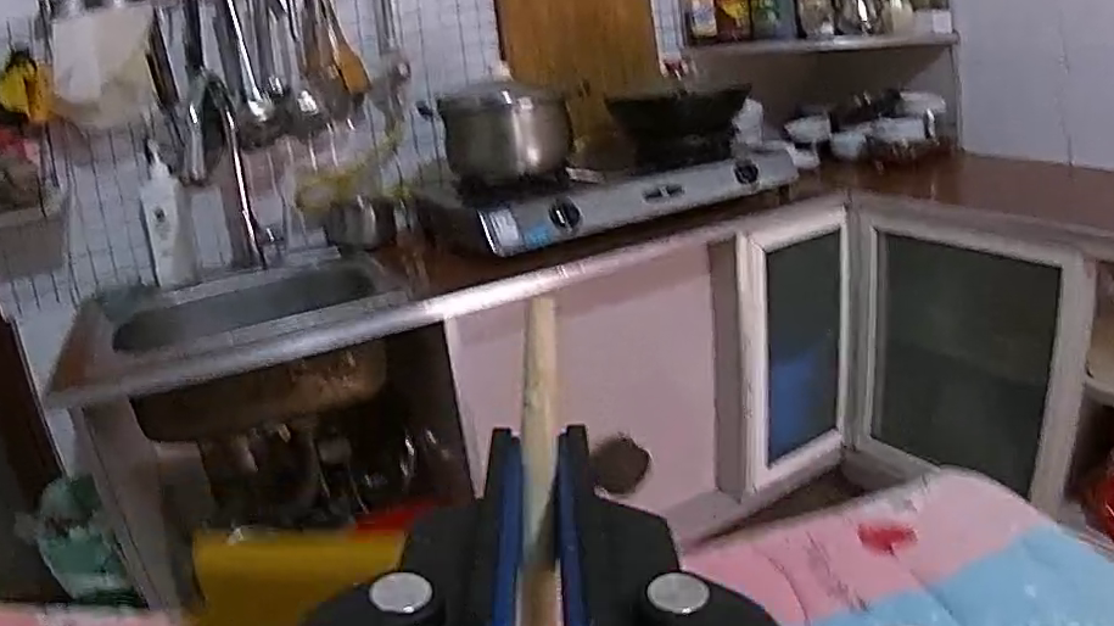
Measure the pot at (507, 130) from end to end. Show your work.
Actual size ≈ 23.3 cm
Endpoints: (444, 144), (569, 116)
Apparent size = √((569 - 444)² + (144 - 116)²) = 128 px
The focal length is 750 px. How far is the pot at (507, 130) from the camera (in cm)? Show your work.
Distance = focal length × actual size / apparent size = 750 × 23.3 / 128 = 136.5 cm
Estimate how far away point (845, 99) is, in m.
2.053
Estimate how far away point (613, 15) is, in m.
1.787
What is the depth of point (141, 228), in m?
1.394
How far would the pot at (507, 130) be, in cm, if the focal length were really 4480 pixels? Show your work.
Distance = focal length × actual size / apparent size = 4480 × 23.3 / 128 = 815.5 cm
